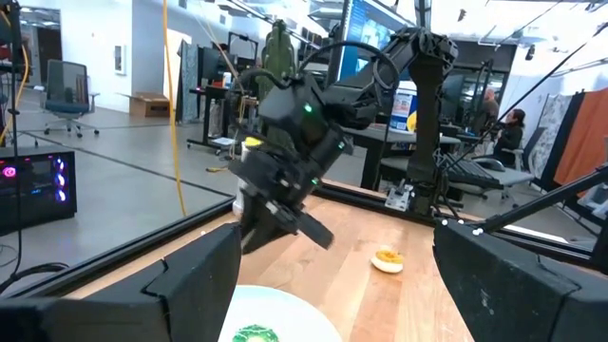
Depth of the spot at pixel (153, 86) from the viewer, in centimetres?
The spot at pixel (153, 86) appears at a camera distance of 582 cm.
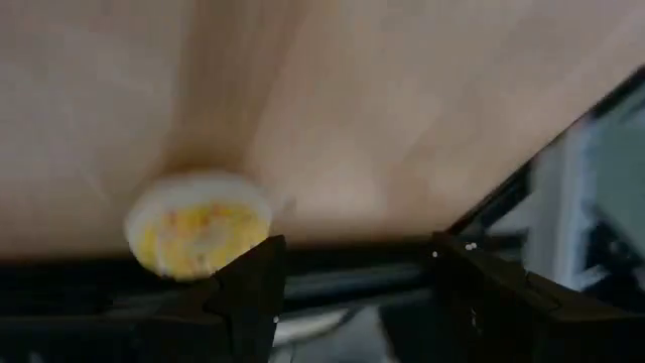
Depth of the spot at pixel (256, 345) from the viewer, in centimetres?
The spot at pixel (256, 345) appears at a camera distance of 7 cm.
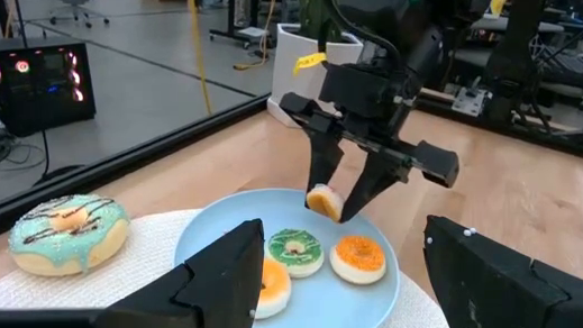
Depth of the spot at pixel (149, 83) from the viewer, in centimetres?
The spot at pixel (149, 83) appears at a camera distance of 301 cm.
